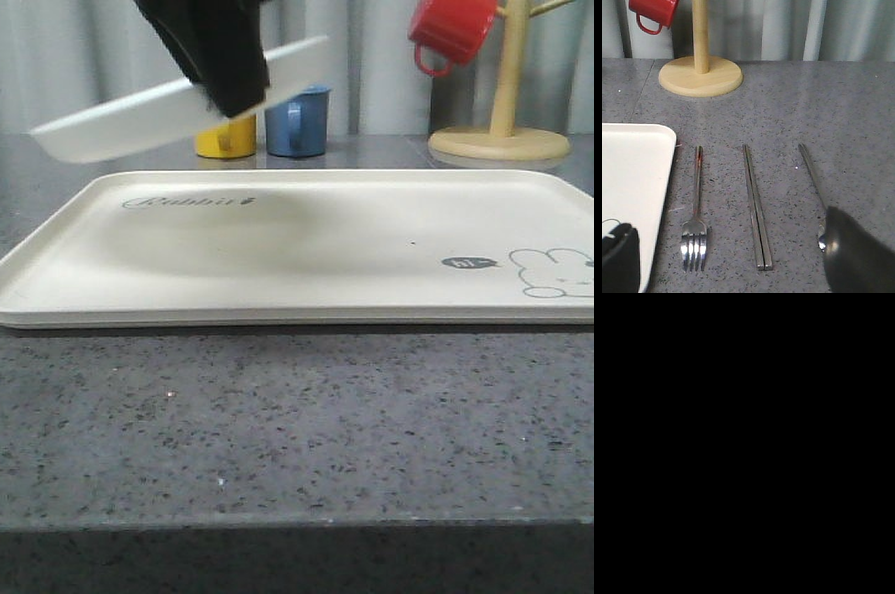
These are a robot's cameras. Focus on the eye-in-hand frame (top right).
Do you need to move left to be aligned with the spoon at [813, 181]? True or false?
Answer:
false
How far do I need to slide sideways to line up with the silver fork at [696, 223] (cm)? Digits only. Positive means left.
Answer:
3.5
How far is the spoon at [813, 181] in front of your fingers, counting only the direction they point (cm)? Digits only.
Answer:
26.7
